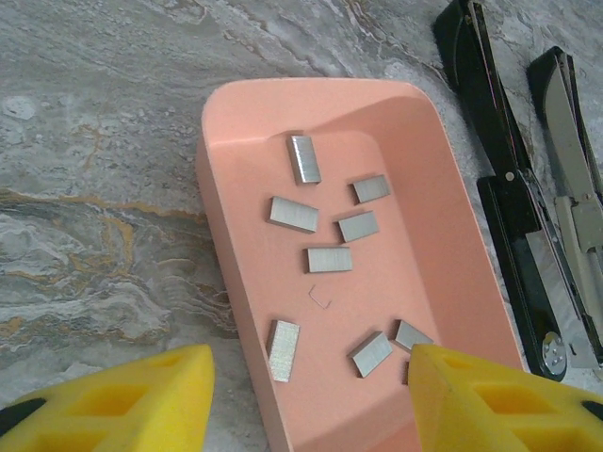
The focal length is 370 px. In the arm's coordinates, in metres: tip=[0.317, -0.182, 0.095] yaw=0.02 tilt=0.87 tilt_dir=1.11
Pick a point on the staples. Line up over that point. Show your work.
Staples: pixel (329, 259)
Spot straight below the gripper: (257, 359)
Offset right in the image ≈ 0.050 m
Offset up in the image ≈ 0.046 m
Image right, in the arm's axes = (cos(yaw), sin(yaw)) = (cos(0.02), sin(0.02)) = (1.000, 0.020)
Image up, in the arm's axes = (-sin(yaw), cos(yaw)) = (-0.020, 1.000)
Move = offset right × image right + offset up × image up = 0.050 × (1.000, 0.020) + 0.046 × (-0.020, 1.000) = (0.049, 0.047) m
Goal = tip + move = (0.317, -0.182) + (0.049, 0.047) = (0.366, -0.135) m
Length of the move = √(0.049² + 0.047²) = 0.068 m
Lined up already (within 0.02 m)? 0.068 ≥ 0.02, so no
